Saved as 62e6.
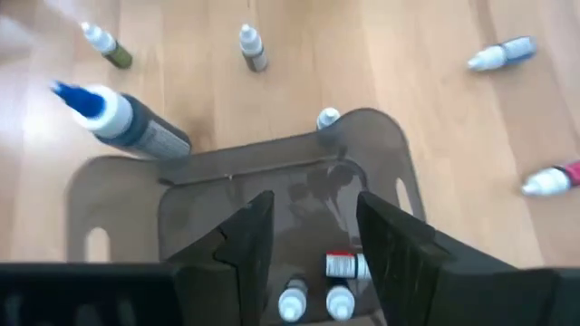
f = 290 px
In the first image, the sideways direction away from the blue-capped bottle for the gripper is right.
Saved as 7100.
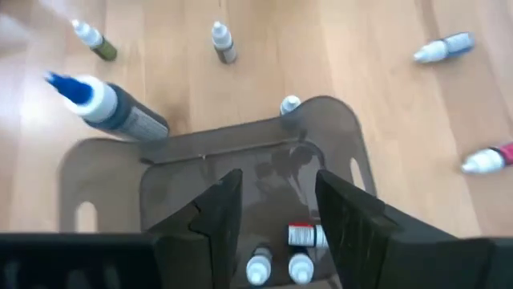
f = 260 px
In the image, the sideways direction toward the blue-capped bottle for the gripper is left.
